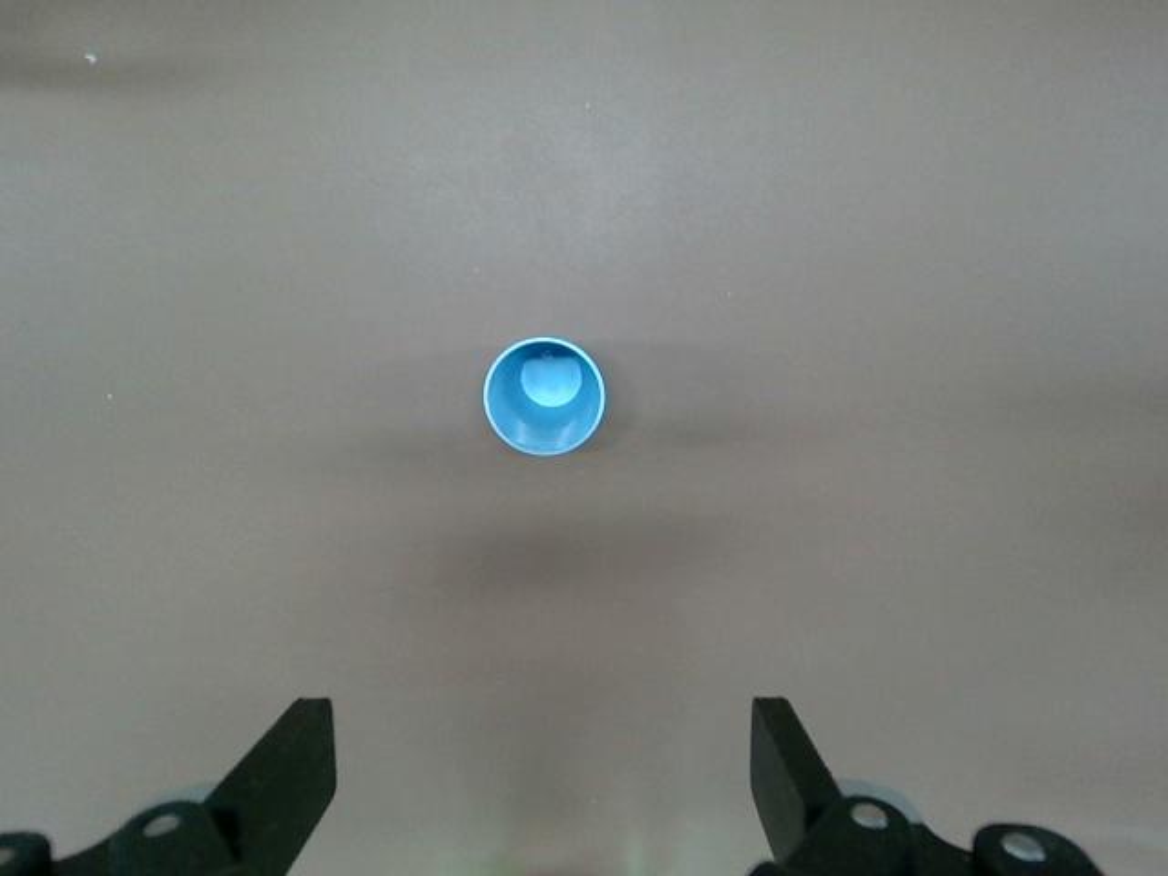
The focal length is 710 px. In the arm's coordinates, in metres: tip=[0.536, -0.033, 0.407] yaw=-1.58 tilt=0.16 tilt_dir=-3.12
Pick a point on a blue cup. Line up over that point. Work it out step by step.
Blue cup: pixel (544, 384)
Spot straight below the gripper: (572, 396)
Error right in the picture ≈ -0.022 m
Error up in the picture ≈ 0.010 m
Picture right, in the arm's axes = (cos(yaw), sin(yaw)) = (cos(-1.58), sin(-1.58)) = (-0.009, -1.000)
Picture up, in the arm's axes = (-sin(yaw), cos(yaw)) = (1.000, -0.009)
Move = error right × picture right + error up × picture up = -0.022 × (-0.009, -1.000) + 0.010 × (1.000, -0.009) = (0.010, 0.022) m
Target = tip + move = (0.536, -0.033) + (0.010, 0.022) = (0.546, -0.011) m
Distance to move = √(0.010² + 0.022²) = 0.024 m
Lined up already (within 0.02 m)? 0.024 ≥ 0.02, so no
